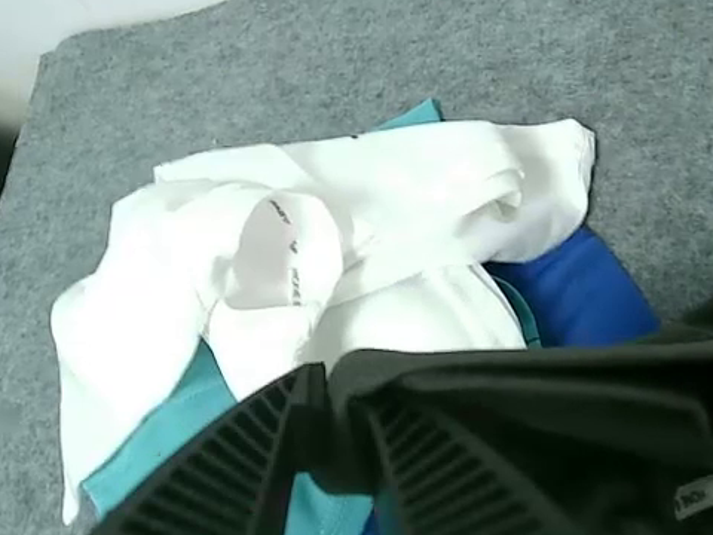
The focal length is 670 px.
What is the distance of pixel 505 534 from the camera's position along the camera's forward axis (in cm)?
8.5

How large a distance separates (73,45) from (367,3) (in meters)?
0.28

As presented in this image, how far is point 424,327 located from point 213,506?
0.18 m

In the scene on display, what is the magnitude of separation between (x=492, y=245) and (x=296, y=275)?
0.279 ft

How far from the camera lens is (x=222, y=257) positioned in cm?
25.1

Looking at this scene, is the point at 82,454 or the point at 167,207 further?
the point at 82,454

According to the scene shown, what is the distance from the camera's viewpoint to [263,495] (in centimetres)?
9.5

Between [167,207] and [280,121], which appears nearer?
[167,207]

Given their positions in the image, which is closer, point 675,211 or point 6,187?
point 675,211

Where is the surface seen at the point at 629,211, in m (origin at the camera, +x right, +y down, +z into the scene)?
(0.131, -0.027, 0.320)

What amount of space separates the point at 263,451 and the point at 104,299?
0.19 meters

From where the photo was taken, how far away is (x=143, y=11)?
21.37 inches

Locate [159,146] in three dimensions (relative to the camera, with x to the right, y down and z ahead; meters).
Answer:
(-0.139, -0.086, 0.479)

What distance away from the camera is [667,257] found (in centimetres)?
30.4

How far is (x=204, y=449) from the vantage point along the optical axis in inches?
4.12

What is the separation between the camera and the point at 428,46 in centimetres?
41.1

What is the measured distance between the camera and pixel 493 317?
267mm
